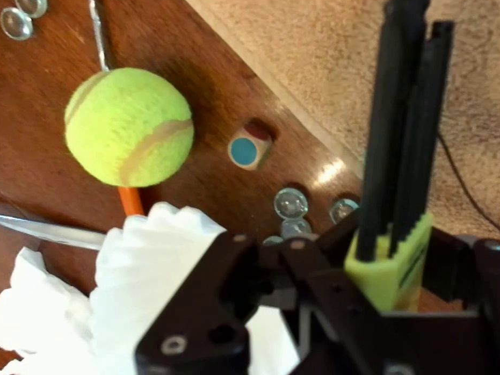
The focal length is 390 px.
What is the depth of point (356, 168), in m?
0.218
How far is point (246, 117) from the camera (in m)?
0.230
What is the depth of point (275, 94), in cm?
22.0
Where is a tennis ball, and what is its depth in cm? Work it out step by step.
Pixel: (129, 128)
Edges: (129, 68), (129, 186)
Size in the image = 186 − 68 = 118 px
True size ≈ 6.1 cm
Depth = focal length × true size ÷ size in the image = 390 × 6.1 ÷ 118 = 20.2 cm
